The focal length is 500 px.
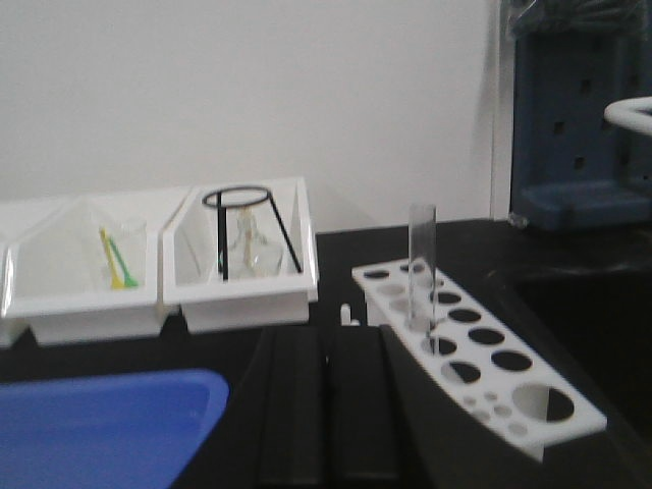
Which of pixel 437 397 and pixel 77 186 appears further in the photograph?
pixel 77 186

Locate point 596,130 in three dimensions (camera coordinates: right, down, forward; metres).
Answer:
(0.396, -0.146, 0.737)

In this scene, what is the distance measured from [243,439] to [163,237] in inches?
18.53

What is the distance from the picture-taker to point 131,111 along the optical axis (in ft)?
2.364

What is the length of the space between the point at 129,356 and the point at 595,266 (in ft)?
1.799

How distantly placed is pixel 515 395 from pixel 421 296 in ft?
0.372

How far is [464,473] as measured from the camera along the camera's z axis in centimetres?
6.5

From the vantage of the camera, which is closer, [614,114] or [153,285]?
[153,285]

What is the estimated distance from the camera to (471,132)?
2.486 feet

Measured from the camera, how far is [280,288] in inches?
19.75

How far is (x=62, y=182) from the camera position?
752mm

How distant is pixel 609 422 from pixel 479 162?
1.533 ft

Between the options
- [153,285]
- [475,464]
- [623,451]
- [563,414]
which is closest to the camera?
[475,464]

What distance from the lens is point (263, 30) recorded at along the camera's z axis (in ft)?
2.271

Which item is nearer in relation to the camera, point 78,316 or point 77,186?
point 78,316

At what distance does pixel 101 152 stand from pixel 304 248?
0.400m

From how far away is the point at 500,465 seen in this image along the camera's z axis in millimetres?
68

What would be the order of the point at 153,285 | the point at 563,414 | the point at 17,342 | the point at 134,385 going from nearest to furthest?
the point at 563,414
the point at 134,385
the point at 153,285
the point at 17,342

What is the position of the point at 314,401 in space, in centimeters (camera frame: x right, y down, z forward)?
(-0.2, 2.9, 8.5)

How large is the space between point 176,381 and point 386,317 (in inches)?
7.26

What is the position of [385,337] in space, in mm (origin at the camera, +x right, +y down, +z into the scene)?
(13, 23, 109)

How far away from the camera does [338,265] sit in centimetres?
68.3

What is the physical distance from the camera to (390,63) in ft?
2.352
